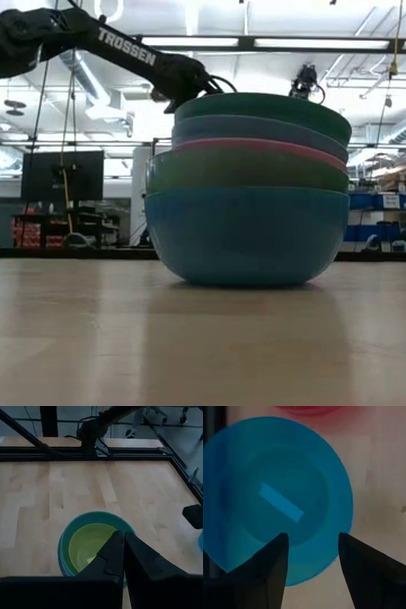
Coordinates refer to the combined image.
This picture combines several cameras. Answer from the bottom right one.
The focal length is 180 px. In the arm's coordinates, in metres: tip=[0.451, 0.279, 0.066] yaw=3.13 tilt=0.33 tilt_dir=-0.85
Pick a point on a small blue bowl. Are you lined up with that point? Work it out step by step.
Small blue bowl: pixel (270, 499)
Going straight down, the gripper lands at: (323, 527)
Offset right in the image ≈ -0.044 m
Offset up in the image ≈ 0.023 m
Image right, in the arm's axes = (cos(yaw), sin(yaw)) = (cos(3.13), sin(3.13)) = (-1.000, 0.012)
Image up, in the arm's axes = (-sin(yaw), cos(yaw)) = (-0.012, -1.000)
Move = offset right × image right + offset up × image up = -0.044 × (-1.000, 0.012) + 0.023 × (-0.012, -1.000) = (0.044, -0.024) m
Goal = tip + move = (0.451, 0.279) + (0.044, -0.024) = (0.495, 0.255) m
Length of the move = √(0.044² + (-0.024)²) = 0.050 m
Lined up (within 0.02 m)? 0.050 ≥ 0.02, so no
